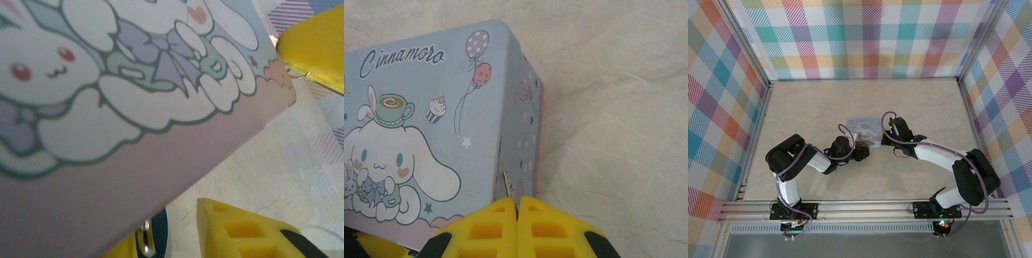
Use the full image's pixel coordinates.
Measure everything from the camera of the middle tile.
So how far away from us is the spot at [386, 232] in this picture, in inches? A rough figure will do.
roughly 4 in
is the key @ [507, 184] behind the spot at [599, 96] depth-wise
no
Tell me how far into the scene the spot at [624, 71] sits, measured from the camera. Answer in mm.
roughly 158 mm
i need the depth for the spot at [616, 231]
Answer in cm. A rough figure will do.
roughly 14 cm
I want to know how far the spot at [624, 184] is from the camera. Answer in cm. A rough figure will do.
roughly 14 cm
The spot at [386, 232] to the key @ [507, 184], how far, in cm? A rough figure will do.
roughly 7 cm
